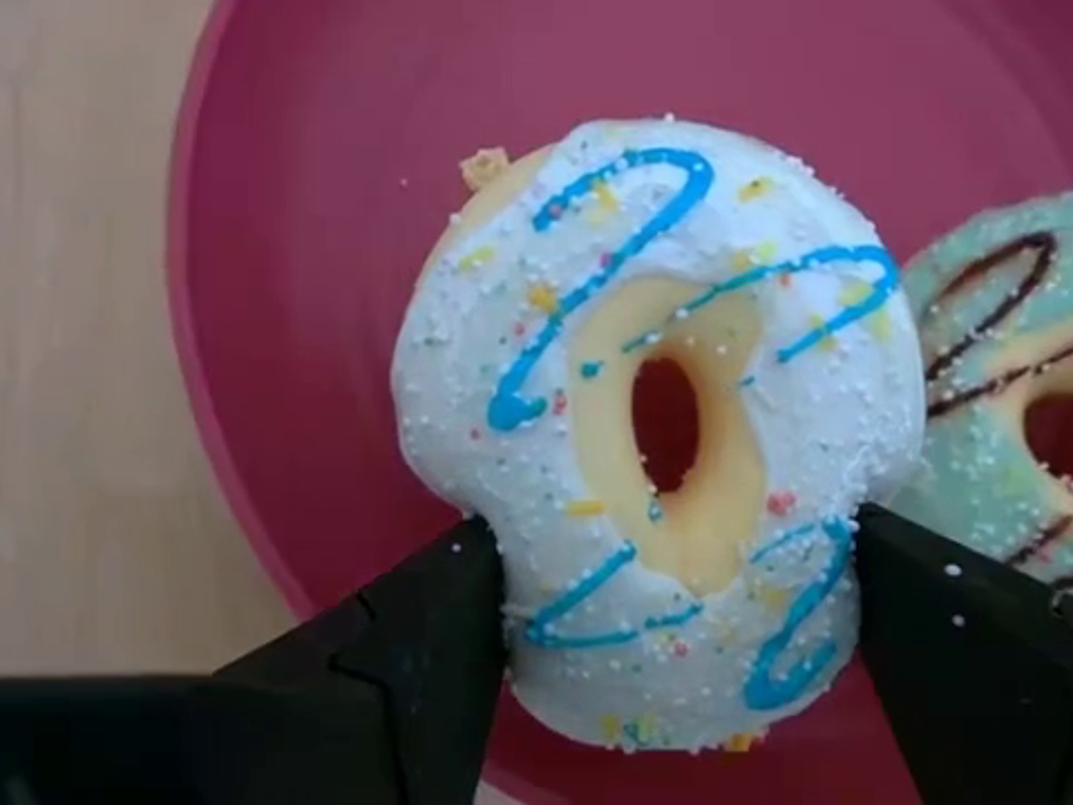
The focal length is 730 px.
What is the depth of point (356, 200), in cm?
11.8
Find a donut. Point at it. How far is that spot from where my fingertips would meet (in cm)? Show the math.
Where the fingertips would meet: pixel (678, 529), depth ≈ 10.9 cm
Donut: pixel (653, 256), depth ≈ 8.2 cm
Forward = object depth − fingertip depth = 8.2 − 10.9 = -2.7 cm
Right of the fingertips ≈ -0.5 cm
Down from the fingertips ≈ -3.6 cm
Total distance = √(forward² + right² + down²) = √((-2.7)² + (-0.5)² + (-3.6)²) = 4.5 cm
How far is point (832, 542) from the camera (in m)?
0.09
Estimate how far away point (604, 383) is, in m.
0.08
